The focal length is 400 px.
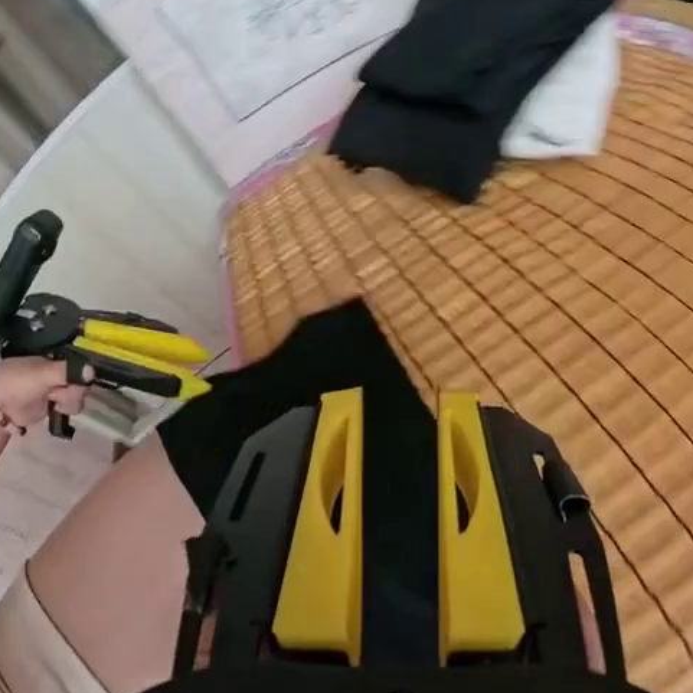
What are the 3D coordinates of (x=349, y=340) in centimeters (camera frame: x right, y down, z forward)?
(0.2, -0.6, 40.7)

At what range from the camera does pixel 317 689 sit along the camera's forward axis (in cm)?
4.2

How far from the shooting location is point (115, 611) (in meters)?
0.287

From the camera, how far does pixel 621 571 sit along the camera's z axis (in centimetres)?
18.1

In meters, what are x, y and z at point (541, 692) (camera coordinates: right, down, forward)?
(0.024, 0.045, 0.036)

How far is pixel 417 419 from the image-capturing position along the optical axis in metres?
0.314

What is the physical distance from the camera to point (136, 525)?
342 millimetres

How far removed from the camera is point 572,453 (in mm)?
239

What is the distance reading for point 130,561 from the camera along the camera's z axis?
32.1 centimetres

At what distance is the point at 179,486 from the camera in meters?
0.374

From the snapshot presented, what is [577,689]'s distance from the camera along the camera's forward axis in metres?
0.035
